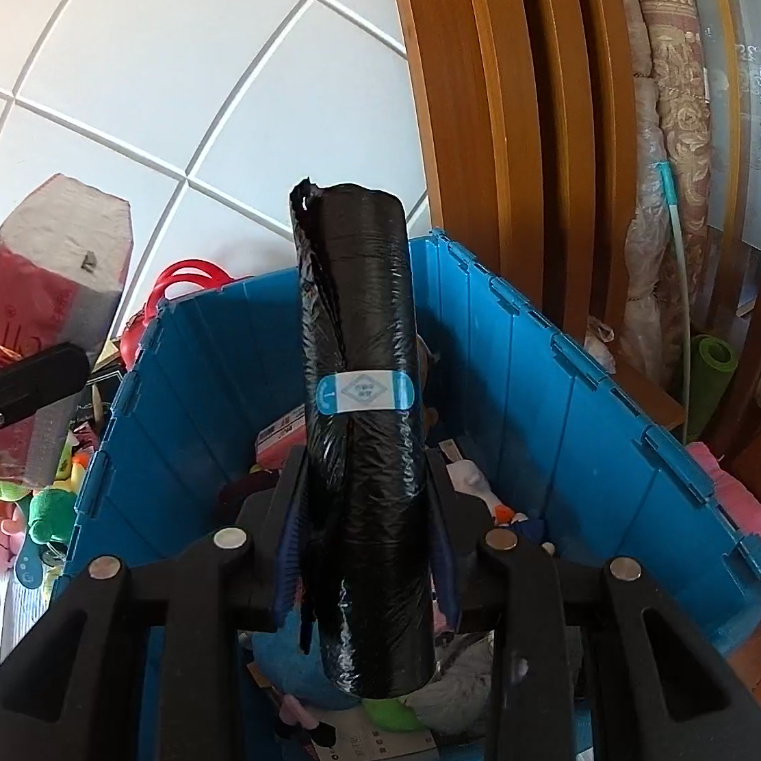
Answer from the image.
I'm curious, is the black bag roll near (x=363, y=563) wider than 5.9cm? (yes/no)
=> No
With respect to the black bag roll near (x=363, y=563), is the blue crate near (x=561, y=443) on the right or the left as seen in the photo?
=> Right
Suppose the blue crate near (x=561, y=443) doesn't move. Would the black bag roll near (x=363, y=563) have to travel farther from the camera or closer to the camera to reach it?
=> Farther
